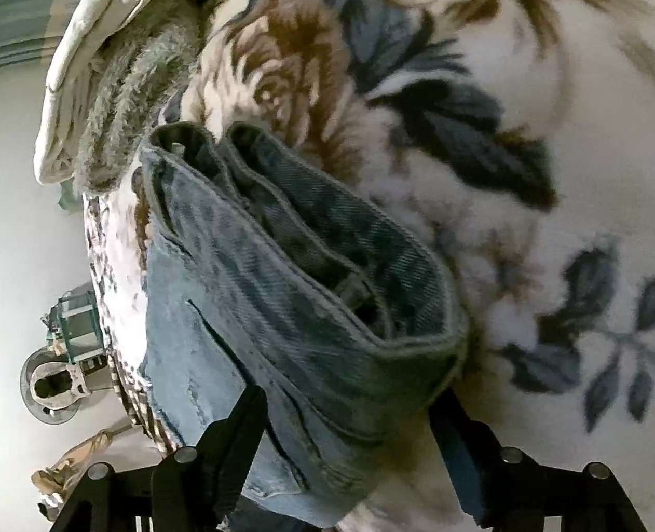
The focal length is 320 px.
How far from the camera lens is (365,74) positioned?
12.0 centimetres

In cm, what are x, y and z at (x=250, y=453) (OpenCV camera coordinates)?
(-2.7, 6.1, 9.0)

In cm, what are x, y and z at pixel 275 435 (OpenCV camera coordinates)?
(-2.3, 7.1, 12.0)

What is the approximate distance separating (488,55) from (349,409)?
0.444 feet

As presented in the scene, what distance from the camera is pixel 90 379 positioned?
1.479 meters

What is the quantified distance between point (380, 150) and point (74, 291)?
217.4 cm

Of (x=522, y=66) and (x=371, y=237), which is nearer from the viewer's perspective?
(x=522, y=66)

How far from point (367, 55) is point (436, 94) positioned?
0.040 metres

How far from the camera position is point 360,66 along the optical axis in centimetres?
12.1

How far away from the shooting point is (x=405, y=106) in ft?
0.363

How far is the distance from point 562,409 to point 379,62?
0.153 metres

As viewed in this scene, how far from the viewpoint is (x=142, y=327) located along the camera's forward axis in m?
0.385

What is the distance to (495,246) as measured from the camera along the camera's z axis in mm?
97

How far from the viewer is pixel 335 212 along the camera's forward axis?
0.437 feet

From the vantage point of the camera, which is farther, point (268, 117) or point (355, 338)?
point (268, 117)

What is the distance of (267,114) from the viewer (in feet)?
0.549

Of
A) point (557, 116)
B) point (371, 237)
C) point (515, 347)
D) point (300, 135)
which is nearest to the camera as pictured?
point (557, 116)

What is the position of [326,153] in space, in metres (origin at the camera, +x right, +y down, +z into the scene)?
(-0.001, -0.052, 0.142)

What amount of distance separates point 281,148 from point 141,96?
0.690ft

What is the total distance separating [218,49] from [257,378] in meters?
0.226

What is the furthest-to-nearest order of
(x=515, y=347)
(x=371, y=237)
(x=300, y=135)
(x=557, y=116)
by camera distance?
(x=300, y=135), (x=371, y=237), (x=515, y=347), (x=557, y=116)

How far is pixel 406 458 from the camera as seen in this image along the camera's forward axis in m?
0.134
